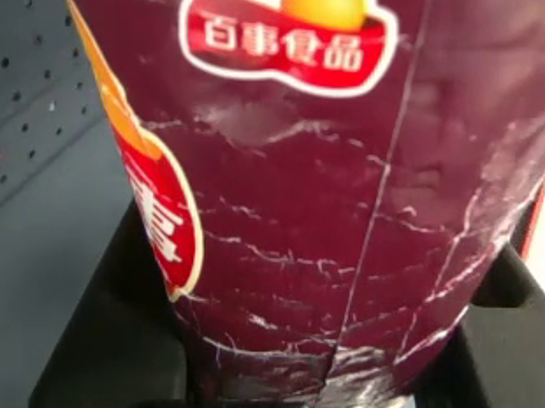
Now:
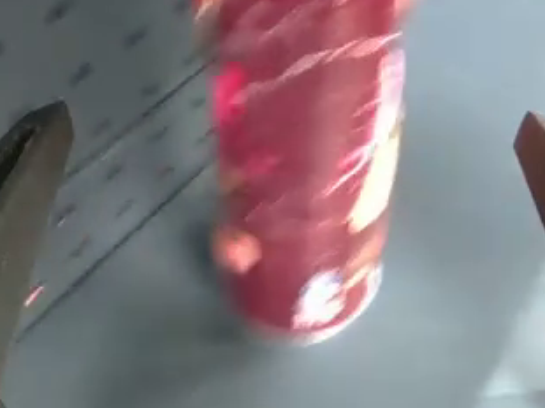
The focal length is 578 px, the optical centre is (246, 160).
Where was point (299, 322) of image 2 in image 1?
[148, 217]
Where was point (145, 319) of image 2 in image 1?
[48, 225]
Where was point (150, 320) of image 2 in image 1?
[51, 226]
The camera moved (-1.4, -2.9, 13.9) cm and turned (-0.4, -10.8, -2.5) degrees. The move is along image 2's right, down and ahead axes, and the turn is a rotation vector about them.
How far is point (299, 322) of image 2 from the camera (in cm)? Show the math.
Match in image 1: (148, 217)
Lens distortion: small
Corrected for the turn = (148, 217) rotated by (0.4, 10.8, 2.5) degrees = (256, 210)
Parallax in y = 210 - 322 = -112 px
Pixels from centre = 210 - 160 = 50 px
Depth = (focal length * move down - pixels from centre * move ahead) / parallax = (578 * (-2.9) - 50 * 13.9) / (-112) = (-1676.2 - 695) / (-112) = -2371.2 / (-112) = 21.2 cm
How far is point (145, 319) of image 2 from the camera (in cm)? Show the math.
Match in image 1: (48, 225)
Lens distortion: small
Corrected for the turn = (48, 225) rotated by (0.4, 10.8, 2.5) degrees = (161, 212)
Parallax in y = 212 - 319 = -107 px
Pixels from centre = 212 - 160 = 52 px
Depth = (focal length * move down - pixels from centre * move ahead) / parallax = (578 * (-2.9) - 52 * 13.9) / (-107) = (-1676.2 - 722.8) / (-107) = -2399 / (-107) = 22.4 cm
